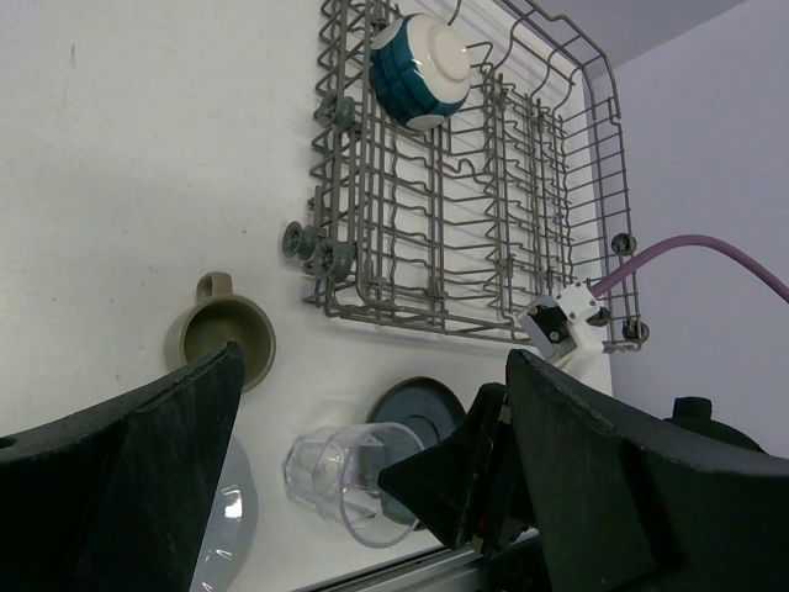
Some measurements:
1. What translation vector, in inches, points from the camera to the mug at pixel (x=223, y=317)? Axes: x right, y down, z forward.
(-4.8, 0.5, 13.7)
